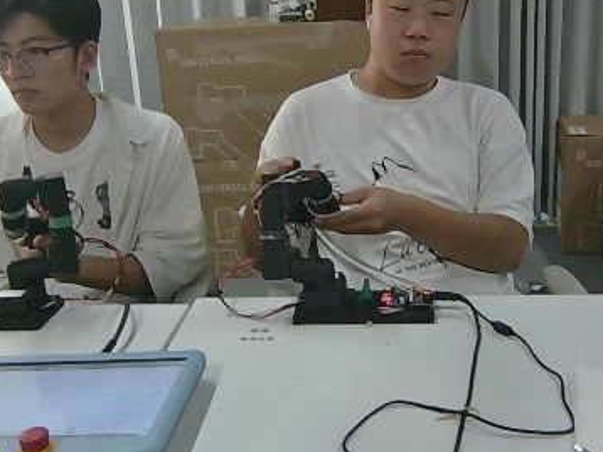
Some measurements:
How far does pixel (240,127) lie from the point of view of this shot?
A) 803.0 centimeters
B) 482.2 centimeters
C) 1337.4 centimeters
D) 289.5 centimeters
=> D
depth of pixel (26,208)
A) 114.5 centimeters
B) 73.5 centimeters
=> A
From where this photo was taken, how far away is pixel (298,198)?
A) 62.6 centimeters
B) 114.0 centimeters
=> B
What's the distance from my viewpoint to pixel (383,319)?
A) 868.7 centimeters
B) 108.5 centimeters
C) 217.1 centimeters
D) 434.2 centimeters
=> B
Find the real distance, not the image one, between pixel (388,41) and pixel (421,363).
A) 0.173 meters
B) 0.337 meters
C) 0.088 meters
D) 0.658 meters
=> D
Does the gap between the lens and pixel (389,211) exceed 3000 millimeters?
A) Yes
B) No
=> B
